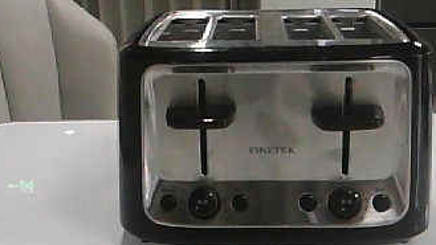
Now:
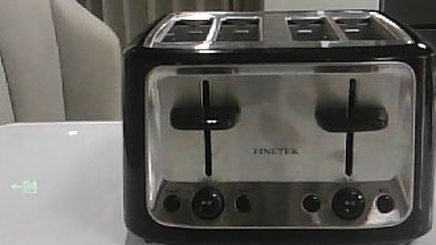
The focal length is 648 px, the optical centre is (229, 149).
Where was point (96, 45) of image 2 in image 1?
[92, 44]
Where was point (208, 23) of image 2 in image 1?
[204, 21]
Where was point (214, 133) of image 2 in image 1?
[209, 132]
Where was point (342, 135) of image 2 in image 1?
[338, 134]
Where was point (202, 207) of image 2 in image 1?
[198, 206]
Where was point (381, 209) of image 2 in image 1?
[377, 208]
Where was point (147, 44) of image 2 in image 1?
[143, 43]
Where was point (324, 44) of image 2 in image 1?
[320, 43]
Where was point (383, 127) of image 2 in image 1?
[379, 126]
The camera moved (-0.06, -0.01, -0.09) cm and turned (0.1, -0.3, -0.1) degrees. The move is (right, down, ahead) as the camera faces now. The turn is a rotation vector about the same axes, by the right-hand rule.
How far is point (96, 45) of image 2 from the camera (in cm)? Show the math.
Match in image 1: (92, 44)
Lens distortion: small
Without the rotation = (92, 44) rotated by (-0.1, 0.3, 0.1) degrees = (96, 45)
Shift in x = 96 - 96 = 0 px, too small to triangulate
Depth by eye ≈ 161.6 cm
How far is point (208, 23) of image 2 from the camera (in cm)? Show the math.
Match in image 1: (204, 21)
Lens distortion: small
Without the rotation = (204, 21) rotated by (-0.1, 0.3, 0.1) degrees = (208, 22)
Shift in y = 22 - 23 = -1 px, too small to triangulate
Depth by eye ≈ 67.1 cm
